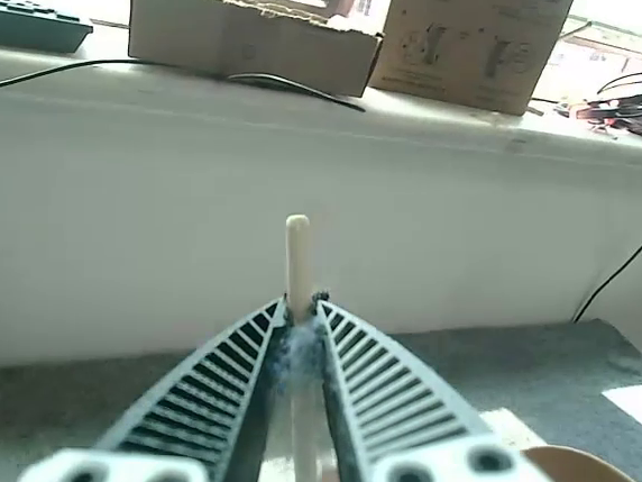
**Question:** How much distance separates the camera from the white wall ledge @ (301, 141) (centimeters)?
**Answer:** 45

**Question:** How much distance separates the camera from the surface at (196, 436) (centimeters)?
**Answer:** 9

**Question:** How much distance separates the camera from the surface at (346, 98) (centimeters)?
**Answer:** 43

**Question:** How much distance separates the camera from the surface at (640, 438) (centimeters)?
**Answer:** 56

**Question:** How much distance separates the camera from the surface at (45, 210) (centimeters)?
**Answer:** 41

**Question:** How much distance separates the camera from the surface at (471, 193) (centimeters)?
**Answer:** 55

